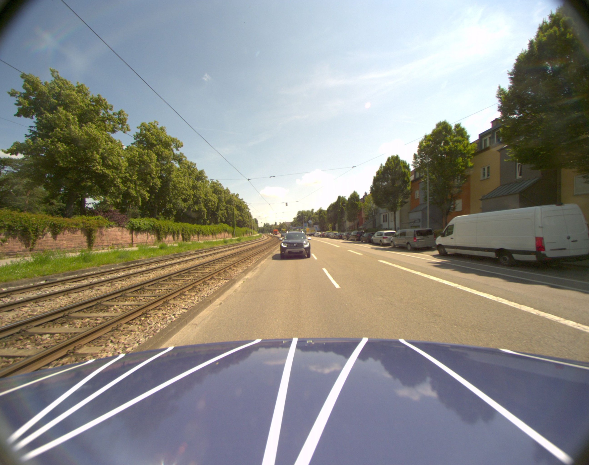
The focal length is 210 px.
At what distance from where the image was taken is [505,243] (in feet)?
31.2

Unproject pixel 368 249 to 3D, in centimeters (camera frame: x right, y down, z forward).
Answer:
(680, 134, 1934)

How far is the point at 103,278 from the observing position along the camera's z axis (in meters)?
8.05

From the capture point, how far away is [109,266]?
9.54 m

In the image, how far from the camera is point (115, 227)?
18058 millimetres

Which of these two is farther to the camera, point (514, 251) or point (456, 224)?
point (456, 224)

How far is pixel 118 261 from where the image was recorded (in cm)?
1056

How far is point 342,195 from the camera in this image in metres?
61.0

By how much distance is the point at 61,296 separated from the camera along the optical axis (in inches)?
235

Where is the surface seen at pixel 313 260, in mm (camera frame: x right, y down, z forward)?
(1002, 1486, 12010)

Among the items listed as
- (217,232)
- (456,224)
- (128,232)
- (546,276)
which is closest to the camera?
(546,276)

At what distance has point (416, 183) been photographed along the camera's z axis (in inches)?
1227

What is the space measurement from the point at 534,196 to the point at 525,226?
9.13 metres

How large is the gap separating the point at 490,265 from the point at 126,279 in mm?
16377

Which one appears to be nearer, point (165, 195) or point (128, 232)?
point (128, 232)

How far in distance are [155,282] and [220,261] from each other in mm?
4902

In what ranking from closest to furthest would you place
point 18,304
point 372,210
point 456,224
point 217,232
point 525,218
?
point 18,304
point 525,218
point 456,224
point 372,210
point 217,232

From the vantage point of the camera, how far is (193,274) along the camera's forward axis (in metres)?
8.93

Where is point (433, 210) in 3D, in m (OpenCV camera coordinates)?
(16.98, -3.05, 25.51)

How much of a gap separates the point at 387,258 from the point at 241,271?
28.3 feet

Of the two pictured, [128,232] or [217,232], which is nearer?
[128,232]

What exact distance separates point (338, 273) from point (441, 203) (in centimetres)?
1979

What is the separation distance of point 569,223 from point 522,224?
126 cm
